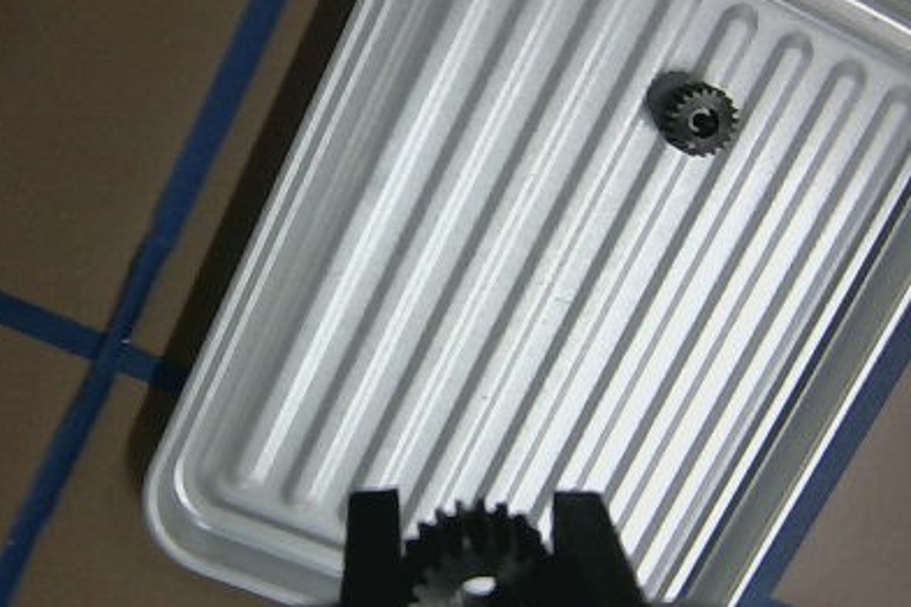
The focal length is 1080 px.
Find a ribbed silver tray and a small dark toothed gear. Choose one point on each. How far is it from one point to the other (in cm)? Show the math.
Ribbed silver tray: at (501, 300), depth ≈ 34.2 cm
Small dark toothed gear: at (471, 561), depth ≈ 13.9 cm
Gap across the image ≈ 2.6 cm
Depth gap = 34.2 − 13.9 = 20.3 cm
Distance = √(gap across the image² + depth gap²) = √(2.6² + 20.3²) = 20.5 cm
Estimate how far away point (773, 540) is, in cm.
36.9
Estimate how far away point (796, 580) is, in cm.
37.6
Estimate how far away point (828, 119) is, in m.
0.34
